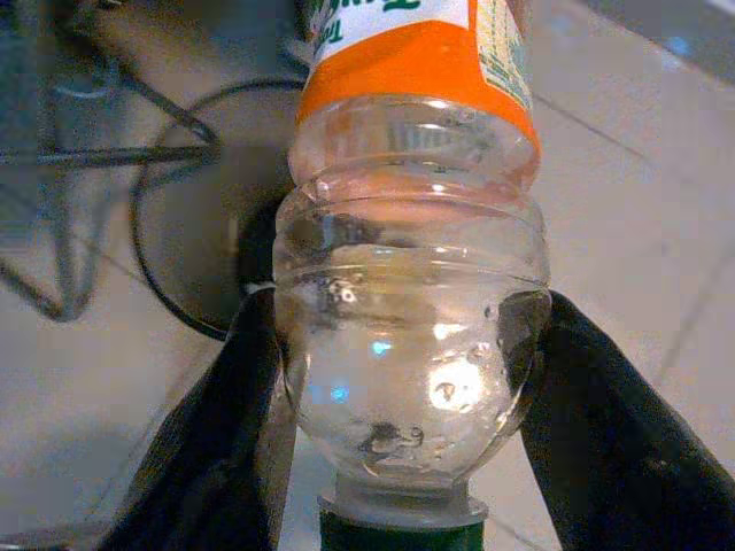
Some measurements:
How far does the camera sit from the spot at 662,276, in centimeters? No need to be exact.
~67 cm.
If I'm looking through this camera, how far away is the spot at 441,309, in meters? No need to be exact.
~0.08 m.
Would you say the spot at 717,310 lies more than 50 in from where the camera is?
No.
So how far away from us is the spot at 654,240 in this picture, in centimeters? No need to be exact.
~68 cm.
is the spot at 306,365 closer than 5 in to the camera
Yes.
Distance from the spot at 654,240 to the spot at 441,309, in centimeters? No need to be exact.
~73 cm.
